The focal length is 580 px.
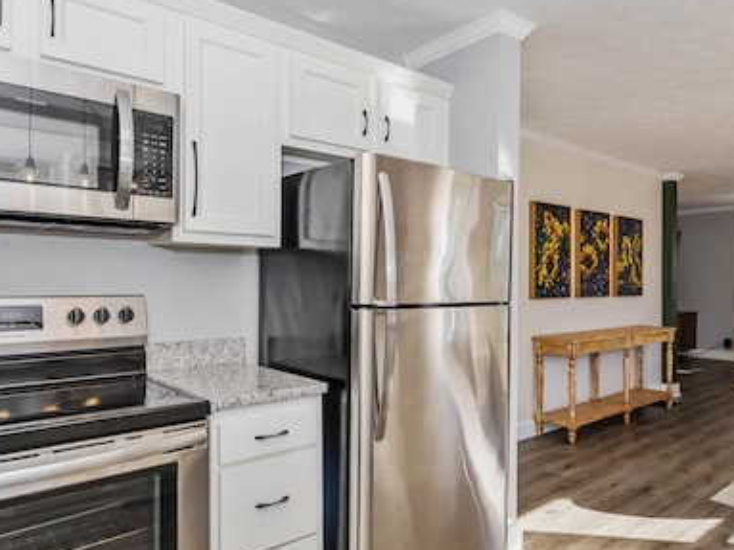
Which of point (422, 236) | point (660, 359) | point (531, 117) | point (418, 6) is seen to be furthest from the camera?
point (660, 359)

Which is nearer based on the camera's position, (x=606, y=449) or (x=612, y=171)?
(x=606, y=449)

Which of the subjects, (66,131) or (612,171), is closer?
(66,131)

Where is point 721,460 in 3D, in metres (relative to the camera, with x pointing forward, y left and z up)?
(3.77, -2.50, -1.31)

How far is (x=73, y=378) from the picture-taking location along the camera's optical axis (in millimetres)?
1834

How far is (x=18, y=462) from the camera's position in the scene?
1478 millimetres

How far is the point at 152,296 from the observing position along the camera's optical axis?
232 cm

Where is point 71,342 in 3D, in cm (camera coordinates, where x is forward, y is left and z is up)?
(185, 86, -20)

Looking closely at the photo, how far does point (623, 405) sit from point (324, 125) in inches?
154

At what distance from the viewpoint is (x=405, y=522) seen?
6.54 ft

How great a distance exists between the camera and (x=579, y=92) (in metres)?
3.48

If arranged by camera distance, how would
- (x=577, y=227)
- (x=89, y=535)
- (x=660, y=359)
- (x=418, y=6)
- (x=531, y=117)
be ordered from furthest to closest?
(x=660, y=359), (x=577, y=227), (x=531, y=117), (x=418, y=6), (x=89, y=535)

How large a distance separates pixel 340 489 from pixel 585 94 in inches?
111

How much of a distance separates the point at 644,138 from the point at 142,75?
4.02m

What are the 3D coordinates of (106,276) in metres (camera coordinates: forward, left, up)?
(2.21, 0.92, -0.01)

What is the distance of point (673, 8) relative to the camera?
2353 mm

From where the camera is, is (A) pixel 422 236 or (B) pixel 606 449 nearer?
(A) pixel 422 236

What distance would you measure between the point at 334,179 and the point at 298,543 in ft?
4.03

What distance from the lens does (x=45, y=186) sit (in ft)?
5.75

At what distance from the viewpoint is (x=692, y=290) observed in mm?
8702

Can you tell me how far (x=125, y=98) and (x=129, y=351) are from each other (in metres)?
0.78

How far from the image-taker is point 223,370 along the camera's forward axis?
2314mm

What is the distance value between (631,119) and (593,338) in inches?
68.8
